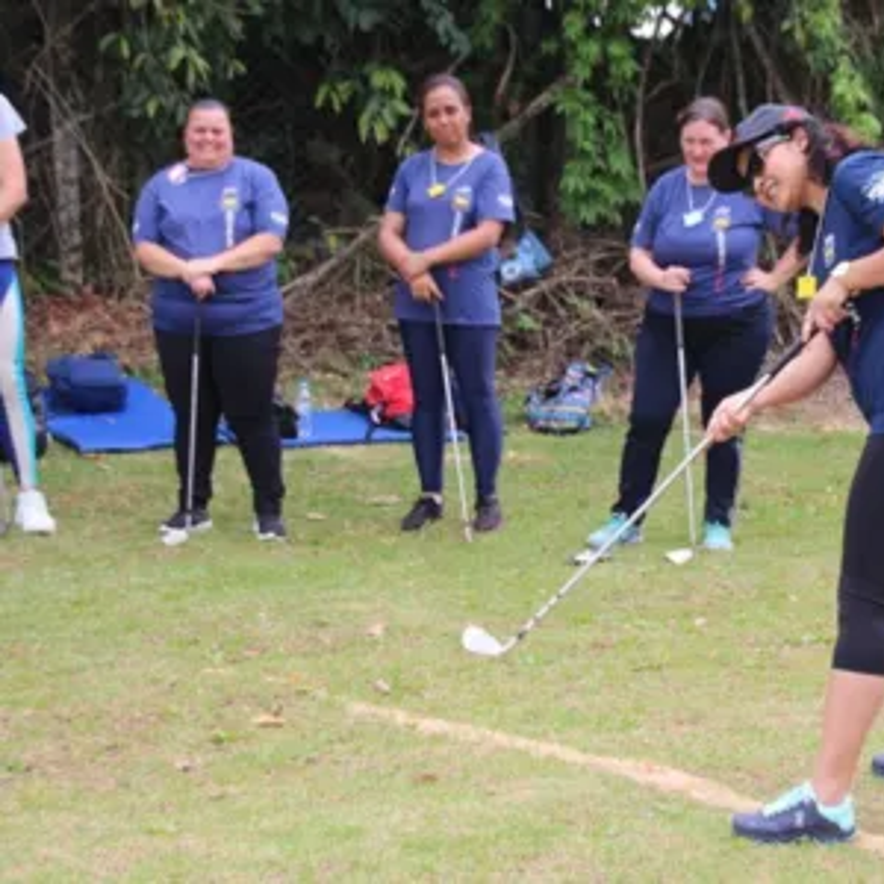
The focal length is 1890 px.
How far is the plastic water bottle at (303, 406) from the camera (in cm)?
1012.1
